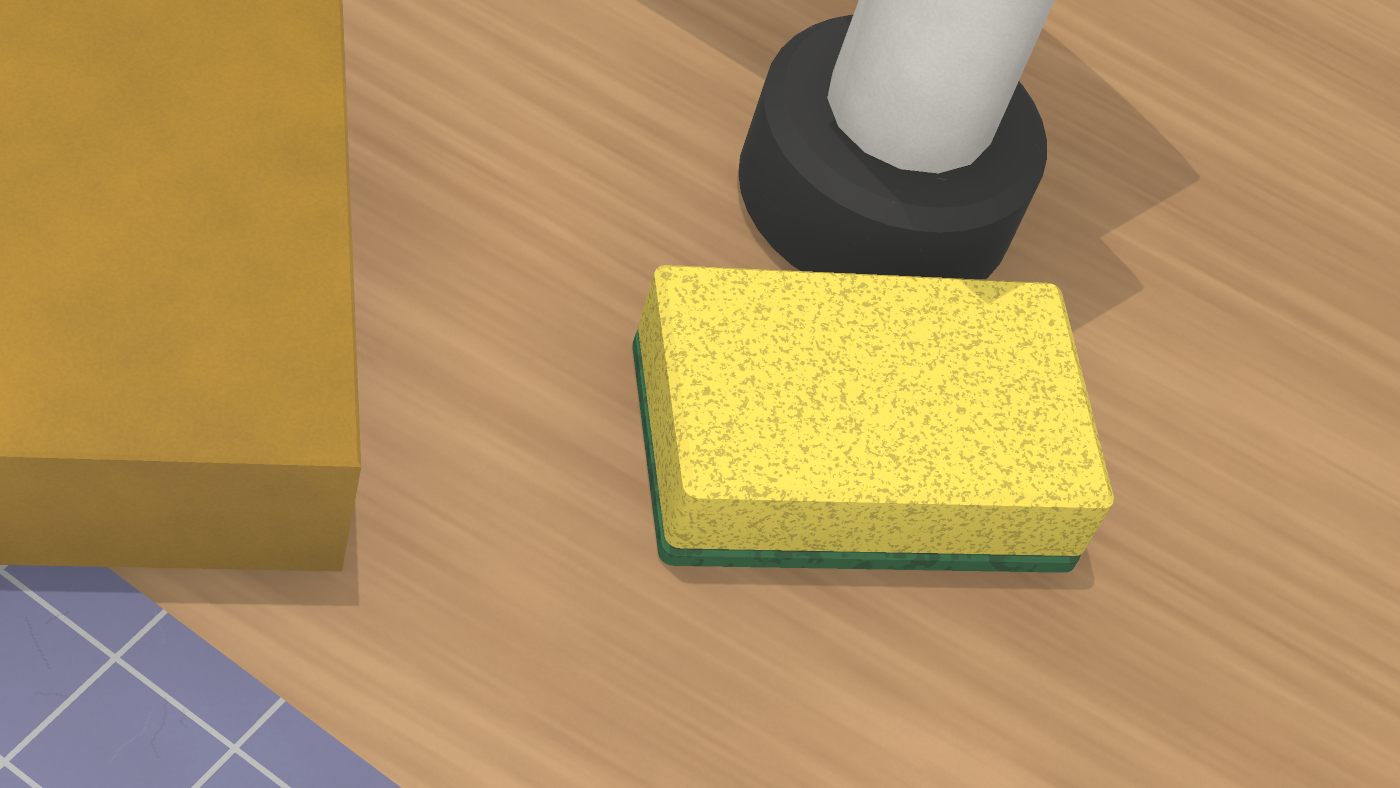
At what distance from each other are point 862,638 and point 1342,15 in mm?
269

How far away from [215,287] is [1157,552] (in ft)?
0.728

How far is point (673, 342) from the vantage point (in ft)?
1.801

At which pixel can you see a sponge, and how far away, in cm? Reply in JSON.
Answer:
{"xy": [865, 422], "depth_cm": 54.7}

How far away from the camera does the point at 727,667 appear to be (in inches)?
21.12

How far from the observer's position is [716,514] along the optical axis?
53.3 centimetres

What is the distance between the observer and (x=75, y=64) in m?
0.542

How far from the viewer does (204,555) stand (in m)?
0.515

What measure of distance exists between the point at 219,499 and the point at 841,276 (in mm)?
153

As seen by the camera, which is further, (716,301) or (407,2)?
(407,2)

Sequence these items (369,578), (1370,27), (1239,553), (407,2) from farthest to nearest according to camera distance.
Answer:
(1370,27) → (407,2) → (1239,553) → (369,578)

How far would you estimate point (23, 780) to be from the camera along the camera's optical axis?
0.484 m

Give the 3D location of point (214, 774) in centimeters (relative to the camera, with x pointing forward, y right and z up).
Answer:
(49.3, -9.5, -7.4)

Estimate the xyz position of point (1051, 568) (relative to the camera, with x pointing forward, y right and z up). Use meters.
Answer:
(0.567, 0.079, -0.039)

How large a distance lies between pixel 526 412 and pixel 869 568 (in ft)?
0.276

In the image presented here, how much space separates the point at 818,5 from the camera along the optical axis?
0.666 metres

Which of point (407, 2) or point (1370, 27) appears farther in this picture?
point (1370, 27)

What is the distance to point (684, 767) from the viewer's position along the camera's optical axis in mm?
520
